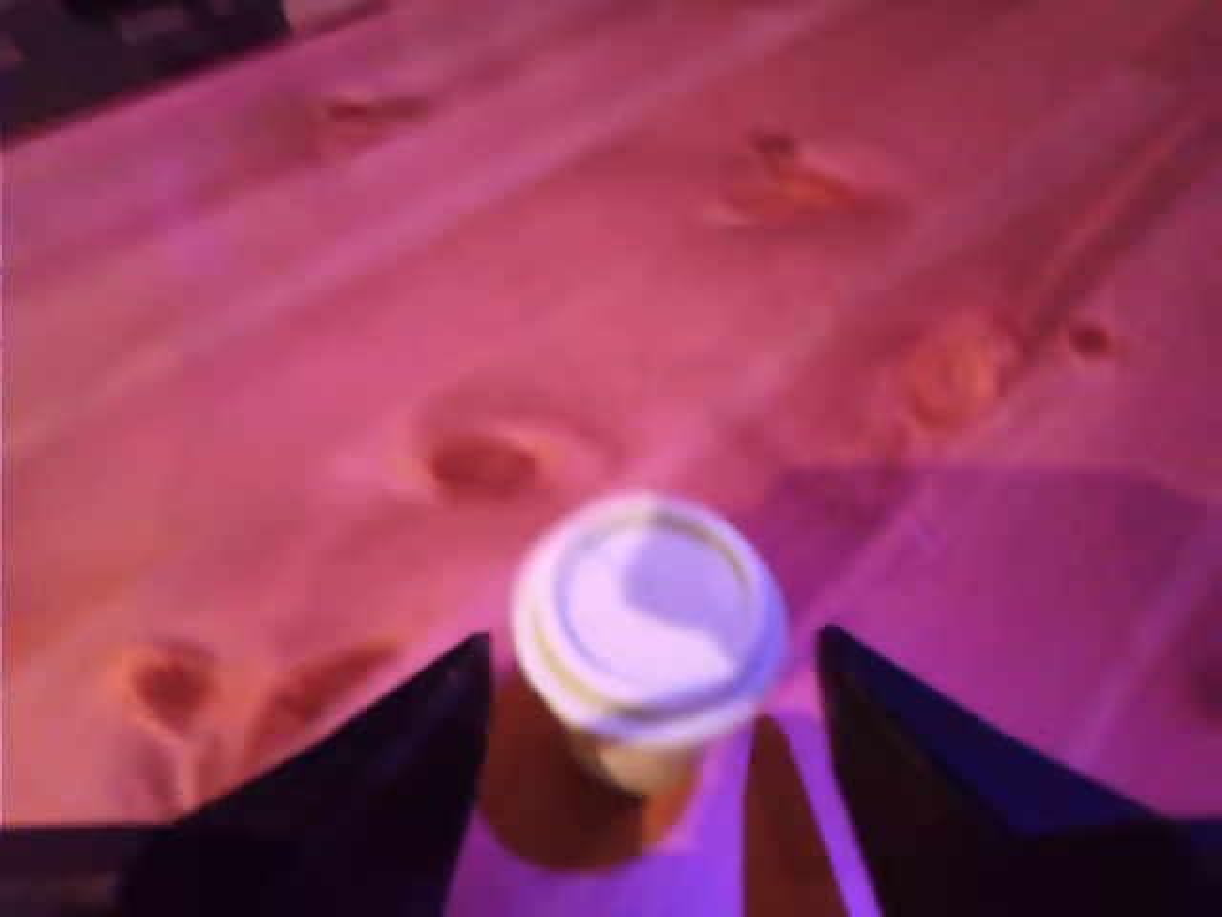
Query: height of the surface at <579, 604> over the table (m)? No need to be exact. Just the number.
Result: 0.04
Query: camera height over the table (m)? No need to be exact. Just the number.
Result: 0.14
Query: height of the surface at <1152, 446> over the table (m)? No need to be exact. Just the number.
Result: 0.00
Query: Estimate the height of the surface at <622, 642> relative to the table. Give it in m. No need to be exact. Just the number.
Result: 0.04
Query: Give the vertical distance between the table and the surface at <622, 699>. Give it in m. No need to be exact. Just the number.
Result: 0.04
